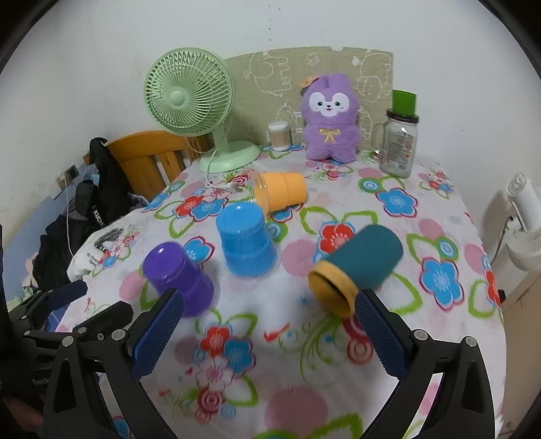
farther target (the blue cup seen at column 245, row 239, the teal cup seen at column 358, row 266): The blue cup.
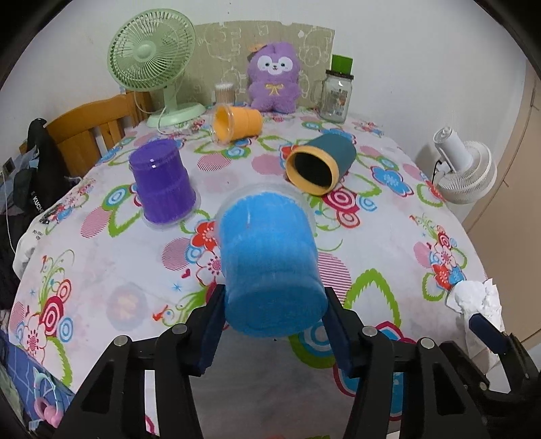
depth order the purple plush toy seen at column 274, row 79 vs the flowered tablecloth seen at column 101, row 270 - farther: The purple plush toy.
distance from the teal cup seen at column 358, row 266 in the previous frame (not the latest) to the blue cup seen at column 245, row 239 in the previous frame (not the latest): 4.7 inches.
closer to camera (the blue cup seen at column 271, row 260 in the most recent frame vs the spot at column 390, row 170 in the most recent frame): The blue cup seen at column 271, row 260 in the most recent frame.
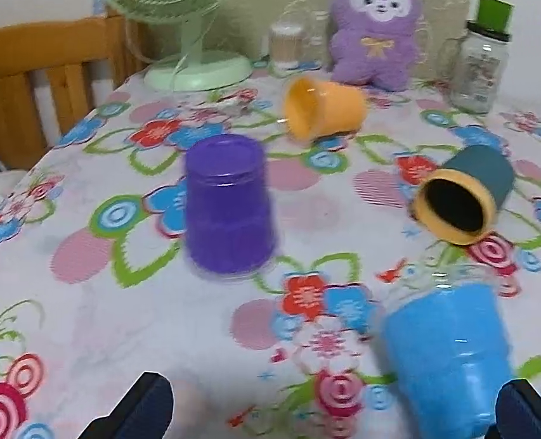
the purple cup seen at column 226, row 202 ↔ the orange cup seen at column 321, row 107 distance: 7.6 inches.
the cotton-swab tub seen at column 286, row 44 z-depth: 24.1 inches.
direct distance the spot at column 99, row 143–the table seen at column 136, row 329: 11.0 inches.
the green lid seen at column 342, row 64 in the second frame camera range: 13.8 inches.
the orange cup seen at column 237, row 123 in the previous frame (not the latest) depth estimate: 12.0 inches.
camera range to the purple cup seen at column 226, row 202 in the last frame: 9.2 inches.
